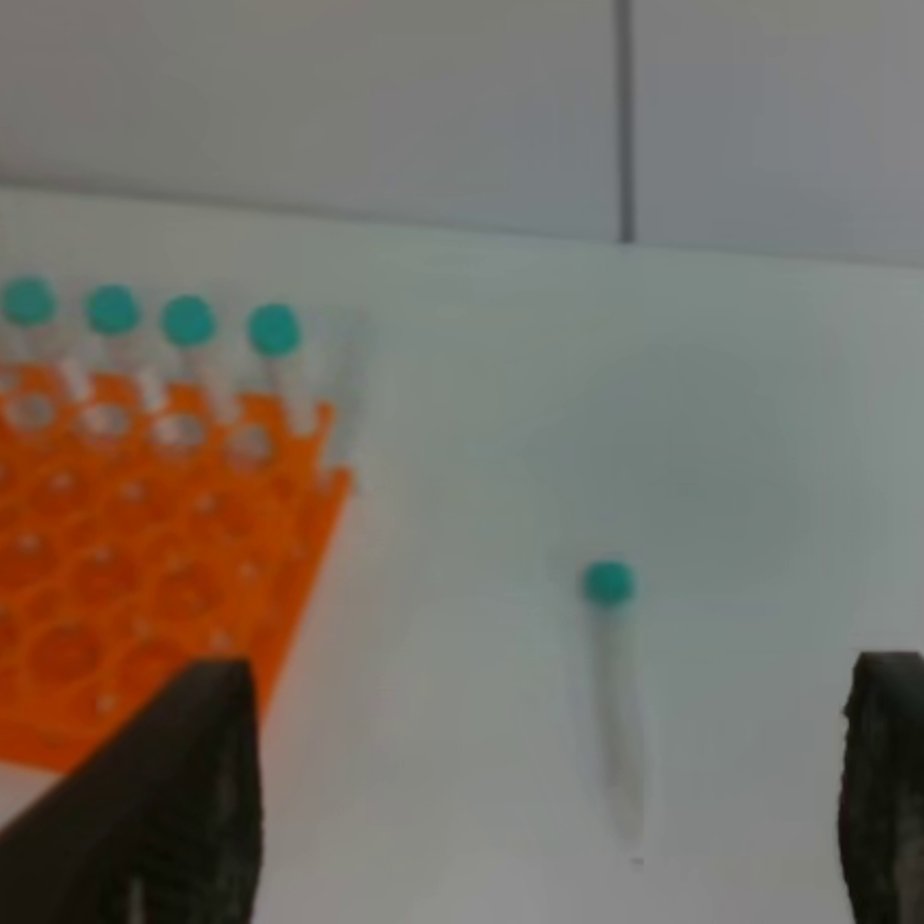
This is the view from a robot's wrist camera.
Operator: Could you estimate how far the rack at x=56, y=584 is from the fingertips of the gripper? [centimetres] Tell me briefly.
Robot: It's 43.2 centimetres.
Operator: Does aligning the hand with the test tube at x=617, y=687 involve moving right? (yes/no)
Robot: yes
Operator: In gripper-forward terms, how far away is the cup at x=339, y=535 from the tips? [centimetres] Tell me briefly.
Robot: I can't spot any cup.
